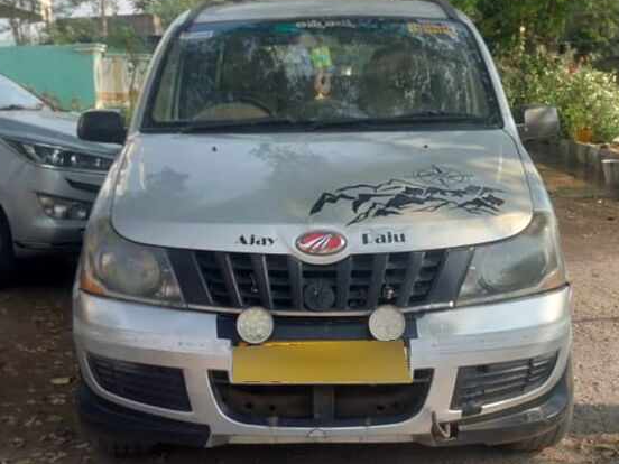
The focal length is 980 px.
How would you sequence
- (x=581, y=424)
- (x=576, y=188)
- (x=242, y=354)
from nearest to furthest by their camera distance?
(x=242, y=354), (x=581, y=424), (x=576, y=188)

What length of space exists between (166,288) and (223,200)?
17.3 inches

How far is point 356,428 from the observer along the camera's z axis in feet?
11.6

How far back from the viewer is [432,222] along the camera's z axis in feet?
11.9

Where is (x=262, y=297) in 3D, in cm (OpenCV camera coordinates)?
(-17, 24, 353)

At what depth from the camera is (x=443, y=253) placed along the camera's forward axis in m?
3.58

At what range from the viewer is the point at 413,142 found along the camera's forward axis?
173 inches

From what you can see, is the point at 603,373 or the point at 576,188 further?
the point at 576,188

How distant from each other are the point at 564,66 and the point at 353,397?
45.8 ft

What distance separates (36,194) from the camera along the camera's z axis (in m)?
6.36

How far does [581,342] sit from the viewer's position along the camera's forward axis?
19.2 ft

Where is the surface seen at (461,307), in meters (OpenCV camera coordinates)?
(0.55, 0.27, 3.56)

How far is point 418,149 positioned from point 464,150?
7.9 inches

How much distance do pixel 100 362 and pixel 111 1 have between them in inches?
1401

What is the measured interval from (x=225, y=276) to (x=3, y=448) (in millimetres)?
1530

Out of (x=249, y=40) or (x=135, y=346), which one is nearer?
(x=135, y=346)

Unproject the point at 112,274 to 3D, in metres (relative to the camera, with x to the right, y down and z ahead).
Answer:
(-0.74, 0.16, 3.72)

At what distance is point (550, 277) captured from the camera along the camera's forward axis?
147 inches

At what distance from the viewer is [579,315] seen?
644cm

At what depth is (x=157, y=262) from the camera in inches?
143

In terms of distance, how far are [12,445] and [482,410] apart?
6.93ft

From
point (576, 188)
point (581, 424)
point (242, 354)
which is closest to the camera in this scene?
point (242, 354)

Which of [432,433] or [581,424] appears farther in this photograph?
[581,424]
